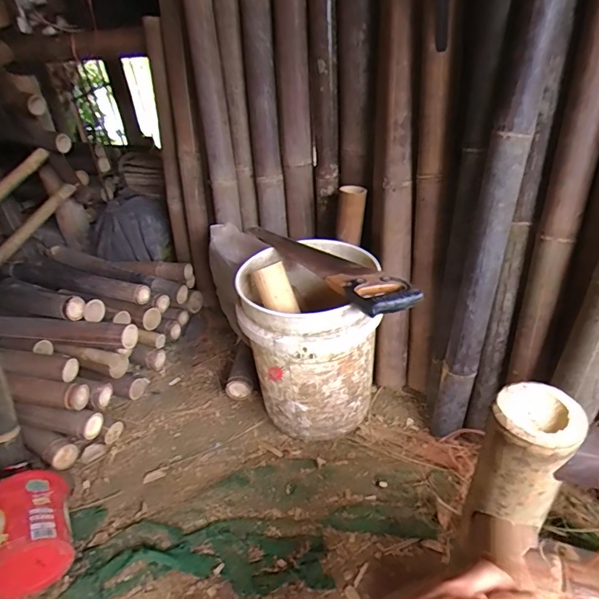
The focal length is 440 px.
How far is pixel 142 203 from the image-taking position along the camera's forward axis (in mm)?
1475

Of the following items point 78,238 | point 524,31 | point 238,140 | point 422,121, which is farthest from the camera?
point 78,238

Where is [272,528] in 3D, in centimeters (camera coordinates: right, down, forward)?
(-5.2, 43.5, 83.0)

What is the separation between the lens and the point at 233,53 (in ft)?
3.858

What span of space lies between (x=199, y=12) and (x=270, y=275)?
746 millimetres

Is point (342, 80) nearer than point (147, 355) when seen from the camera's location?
Yes

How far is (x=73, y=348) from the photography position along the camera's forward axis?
1083mm

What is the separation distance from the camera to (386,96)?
0.966 m

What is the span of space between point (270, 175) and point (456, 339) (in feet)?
2.213

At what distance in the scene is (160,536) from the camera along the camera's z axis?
0.819m

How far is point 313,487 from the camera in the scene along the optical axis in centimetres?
89.6

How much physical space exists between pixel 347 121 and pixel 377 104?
0.091 metres

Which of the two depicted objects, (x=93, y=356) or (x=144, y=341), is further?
(x=144, y=341)

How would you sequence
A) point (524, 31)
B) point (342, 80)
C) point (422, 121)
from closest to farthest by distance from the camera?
point (524, 31), point (422, 121), point (342, 80)

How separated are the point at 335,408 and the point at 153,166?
45.08 inches

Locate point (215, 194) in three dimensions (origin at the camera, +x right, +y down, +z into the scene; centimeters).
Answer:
(-23.7, -29.9, 124.2)

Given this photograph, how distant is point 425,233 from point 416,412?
0.420 meters

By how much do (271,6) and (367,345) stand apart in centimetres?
86.4

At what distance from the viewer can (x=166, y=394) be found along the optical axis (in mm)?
1166

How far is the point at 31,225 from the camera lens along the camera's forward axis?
5.009 ft

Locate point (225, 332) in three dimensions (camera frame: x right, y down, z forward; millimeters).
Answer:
(-223, 101, 1327)

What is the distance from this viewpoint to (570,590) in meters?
0.439

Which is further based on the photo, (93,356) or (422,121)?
(93,356)
